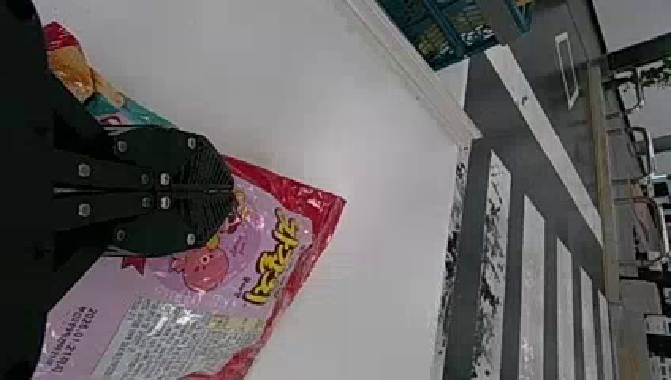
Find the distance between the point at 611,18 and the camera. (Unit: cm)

The point at 611,18 sits about 754.7 centimeters away.

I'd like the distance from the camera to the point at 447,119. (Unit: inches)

Close to 22.8 inches.

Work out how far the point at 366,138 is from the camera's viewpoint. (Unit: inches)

Around 17.3 inches.

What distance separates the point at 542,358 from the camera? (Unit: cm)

Its depth is about 285.1 centimeters.

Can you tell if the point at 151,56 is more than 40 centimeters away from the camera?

No

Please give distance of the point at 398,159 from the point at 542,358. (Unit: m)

The distance is about 3.214 meters.

